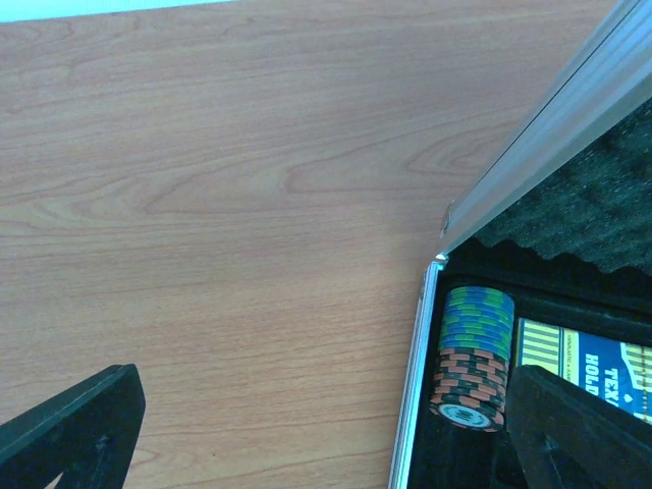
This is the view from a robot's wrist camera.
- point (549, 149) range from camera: 4.5 inches
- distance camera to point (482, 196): 6.7 inches
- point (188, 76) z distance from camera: 13.3 inches
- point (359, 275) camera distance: 10.8 inches
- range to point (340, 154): 12.2 inches
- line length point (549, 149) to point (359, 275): 6.8 inches
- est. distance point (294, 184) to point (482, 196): 6.3 inches
